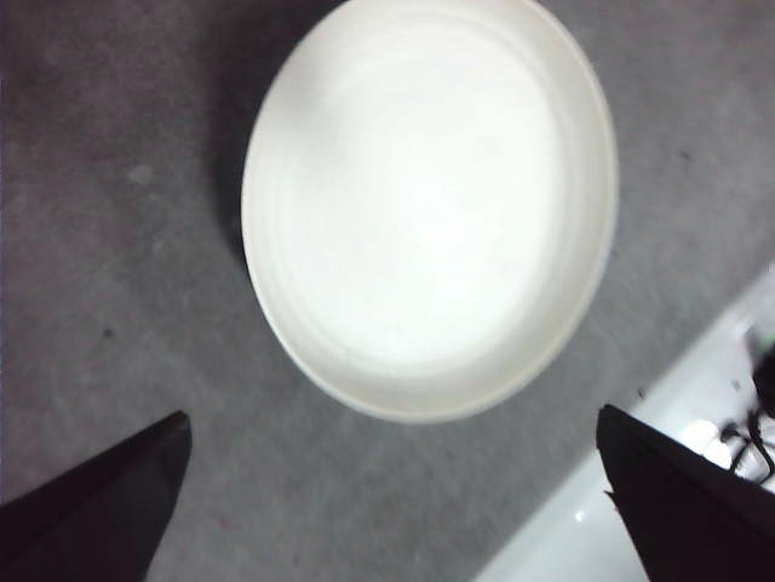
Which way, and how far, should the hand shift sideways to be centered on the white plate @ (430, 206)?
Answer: 16 millimetres right
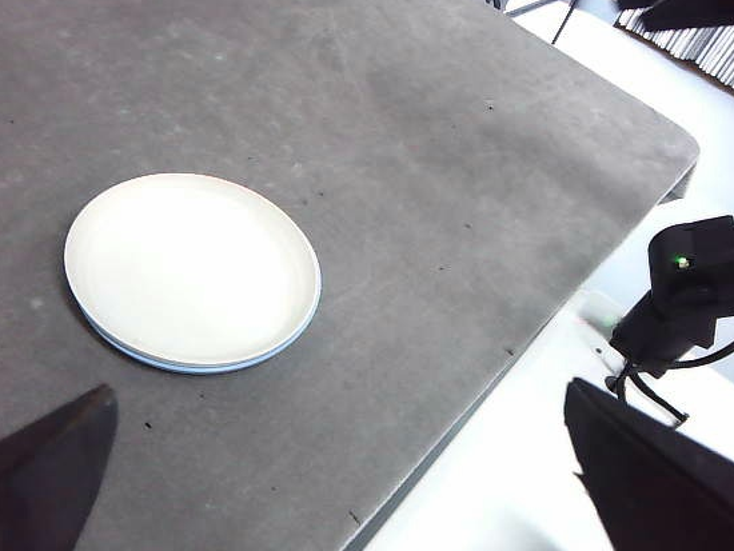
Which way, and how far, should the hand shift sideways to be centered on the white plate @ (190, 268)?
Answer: 135 millimetres left
